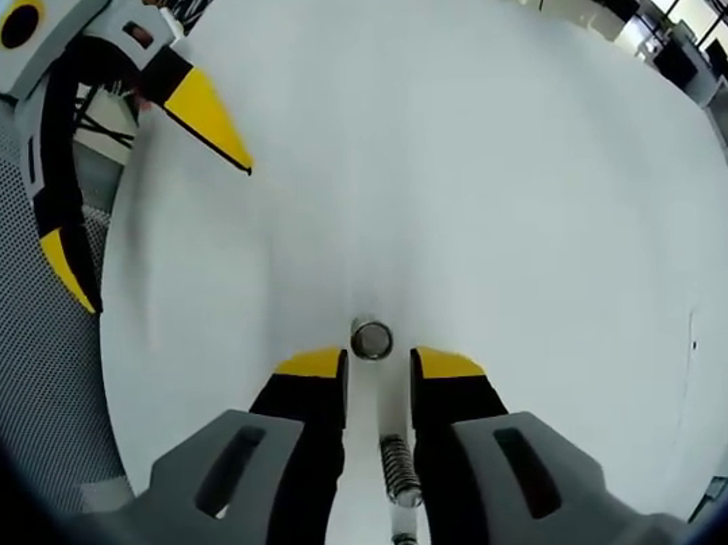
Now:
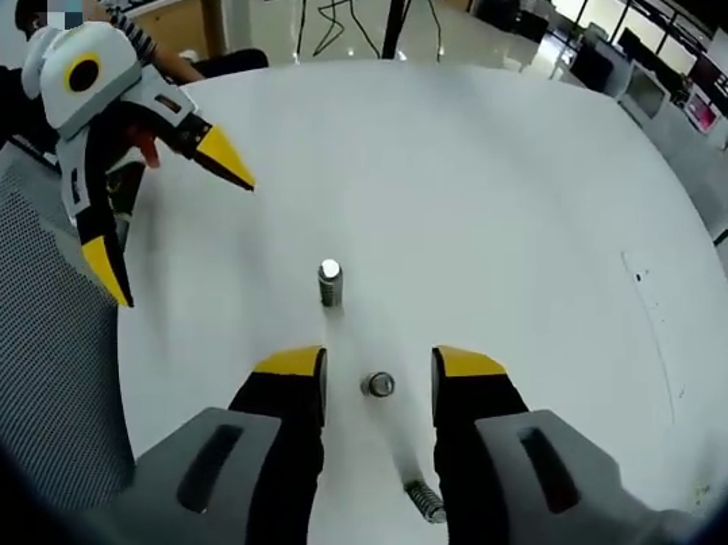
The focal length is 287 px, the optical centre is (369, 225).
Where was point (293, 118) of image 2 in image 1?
[351, 37]
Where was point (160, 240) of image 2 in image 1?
[150, 190]
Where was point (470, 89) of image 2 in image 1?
[576, 52]
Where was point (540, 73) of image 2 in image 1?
[627, 53]
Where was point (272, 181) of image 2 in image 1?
[305, 122]
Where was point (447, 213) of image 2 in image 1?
[539, 218]
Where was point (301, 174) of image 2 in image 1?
[349, 117]
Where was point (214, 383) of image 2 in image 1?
[193, 392]
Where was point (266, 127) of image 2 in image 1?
[312, 45]
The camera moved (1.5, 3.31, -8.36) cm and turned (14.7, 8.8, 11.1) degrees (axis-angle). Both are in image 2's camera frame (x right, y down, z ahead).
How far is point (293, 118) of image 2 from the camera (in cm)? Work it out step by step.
In image 1: (351, 37)
Lens distortion: too large to triangulate
Depth by eye ≈ 33.3 cm
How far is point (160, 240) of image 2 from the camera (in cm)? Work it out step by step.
In image 1: (150, 190)
Lens distortion: too large to triangulate
Depth by eye ≈ 22.1 cm
